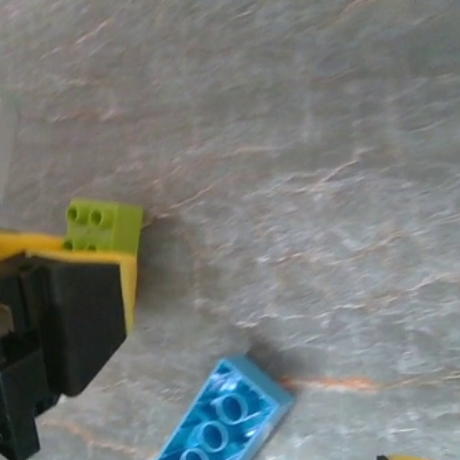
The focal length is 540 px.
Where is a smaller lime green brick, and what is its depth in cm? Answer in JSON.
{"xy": [97, 225], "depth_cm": 26.2}
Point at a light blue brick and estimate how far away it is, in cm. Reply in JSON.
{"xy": [237, 407], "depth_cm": 23.1}
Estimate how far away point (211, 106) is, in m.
0.264
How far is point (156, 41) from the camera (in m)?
0.284
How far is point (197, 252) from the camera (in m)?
0.265
